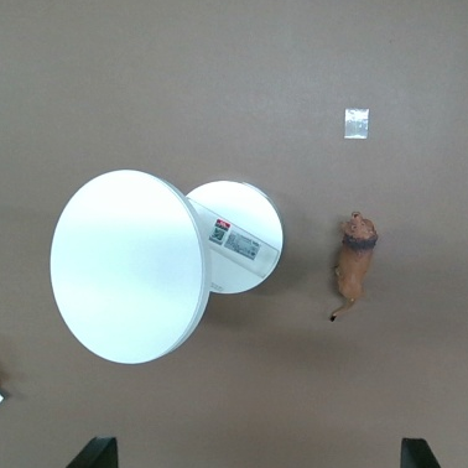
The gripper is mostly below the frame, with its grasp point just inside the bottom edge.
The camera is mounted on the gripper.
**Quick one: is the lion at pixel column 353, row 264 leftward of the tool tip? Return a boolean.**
false

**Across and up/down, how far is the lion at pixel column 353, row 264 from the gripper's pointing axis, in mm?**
71 mm right / 38 mm up

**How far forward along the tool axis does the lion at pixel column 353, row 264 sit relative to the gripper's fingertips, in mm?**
~314 mm

